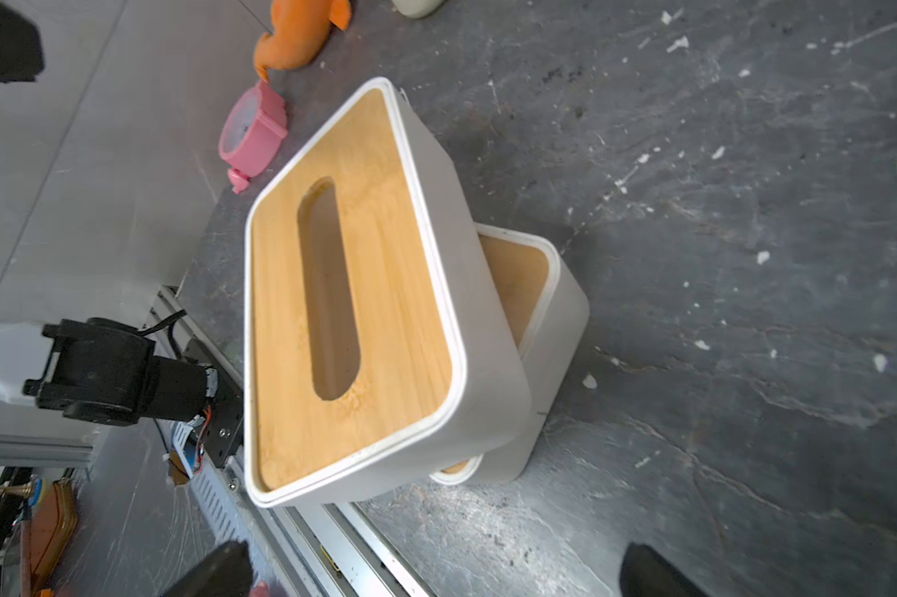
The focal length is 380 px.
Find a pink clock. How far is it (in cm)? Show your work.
Location: (253, 134)
Edges: (231, 166), (278, 95)
Apparent span = sqrt((278 - 231)**2 + (166 - 95)**2) = 85 px
True span ~ 11.1 cm
Distance from the camera = focal length * true span / apparent span = 380 * 11.1 / 85 = 49.6 cm
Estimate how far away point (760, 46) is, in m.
0.21
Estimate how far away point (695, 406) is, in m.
0.18
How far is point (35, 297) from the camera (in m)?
0.56
